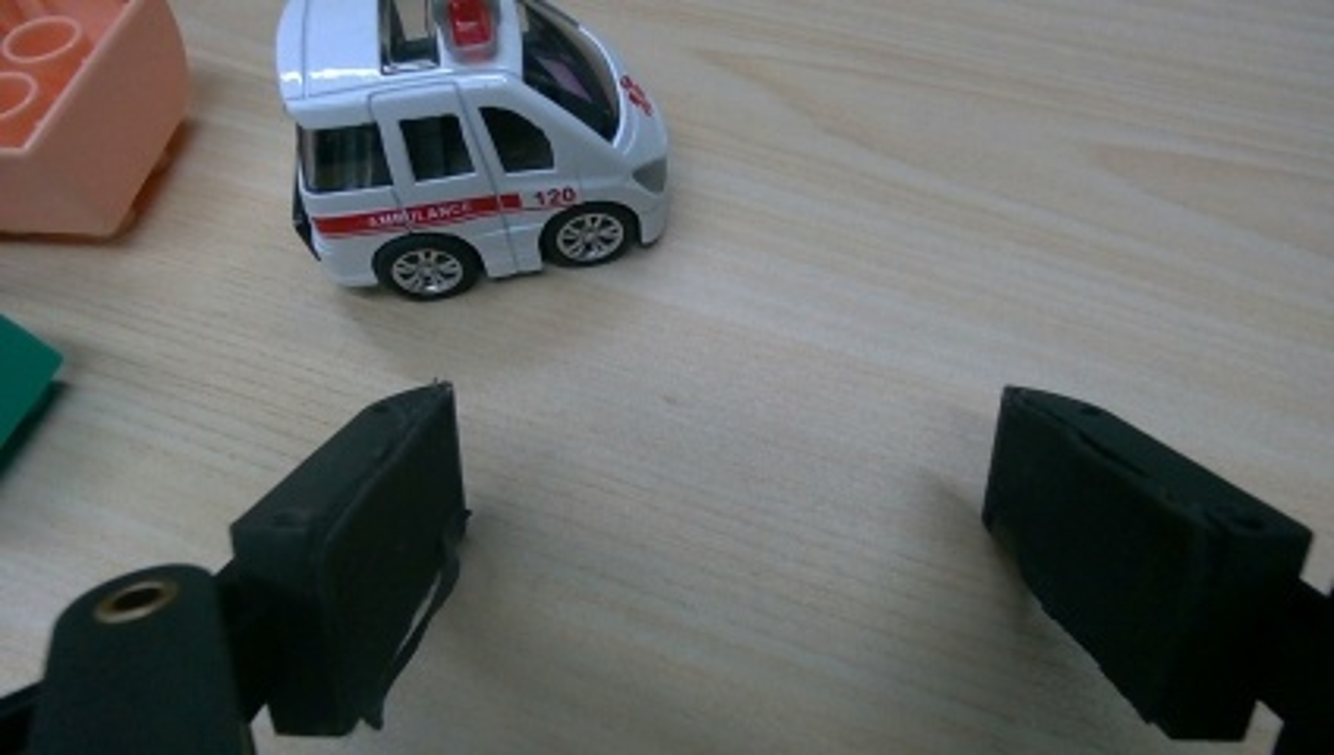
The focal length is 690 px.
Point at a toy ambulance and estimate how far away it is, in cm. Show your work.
Pixel: (482, 130)
Edge pixels: (297, 149), (665, 149)
Size in pixels = 665 − 297 = 368 px
Actual size ≈ 5.7 cm
Distance = focal length × actual size / size in pixels = 690 × 5.7 / 368 = 10.7 cm
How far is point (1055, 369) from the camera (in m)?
0.115
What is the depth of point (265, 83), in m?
0.153
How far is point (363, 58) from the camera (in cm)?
9.5
